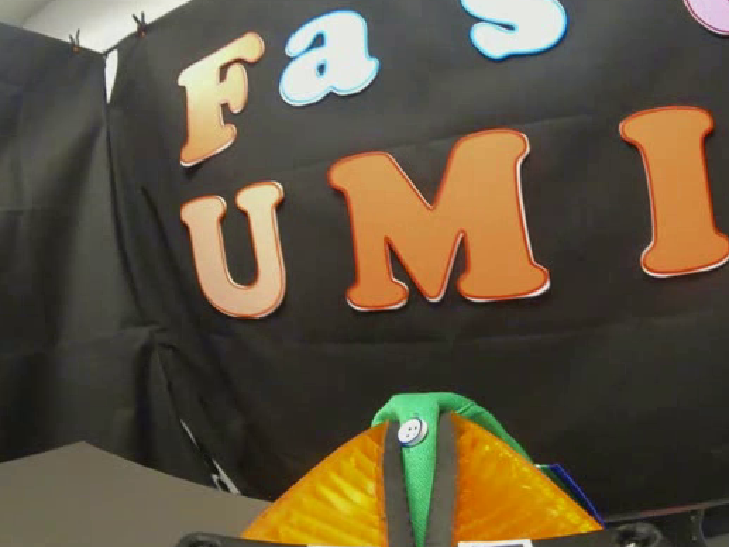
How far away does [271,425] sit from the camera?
1010 mm

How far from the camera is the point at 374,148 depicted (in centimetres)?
81.7

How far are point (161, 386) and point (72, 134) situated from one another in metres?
0.796

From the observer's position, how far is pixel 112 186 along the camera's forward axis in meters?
1.085

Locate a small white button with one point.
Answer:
(411, 433)

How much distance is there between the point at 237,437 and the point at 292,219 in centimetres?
68.0

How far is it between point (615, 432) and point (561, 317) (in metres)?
0.265

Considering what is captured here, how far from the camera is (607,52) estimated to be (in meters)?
0.617

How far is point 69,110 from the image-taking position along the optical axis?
976mm

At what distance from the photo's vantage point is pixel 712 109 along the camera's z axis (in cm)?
54.5

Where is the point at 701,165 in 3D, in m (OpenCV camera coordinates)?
(0.544, -0.187, 0.568)

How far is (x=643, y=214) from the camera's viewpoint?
62.2 cm

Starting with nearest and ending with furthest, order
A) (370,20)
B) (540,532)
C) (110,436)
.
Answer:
(540,532), (370,20), (110,436)

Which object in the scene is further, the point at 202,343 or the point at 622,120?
the point at 202,343

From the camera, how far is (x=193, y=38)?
3.353 feet

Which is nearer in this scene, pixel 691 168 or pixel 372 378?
pixel 691 168

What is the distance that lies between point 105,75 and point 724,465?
6.185ft

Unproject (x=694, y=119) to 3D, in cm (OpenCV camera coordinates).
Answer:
(54.3, -28.1, 56.2)

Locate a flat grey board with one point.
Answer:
(68, 519)
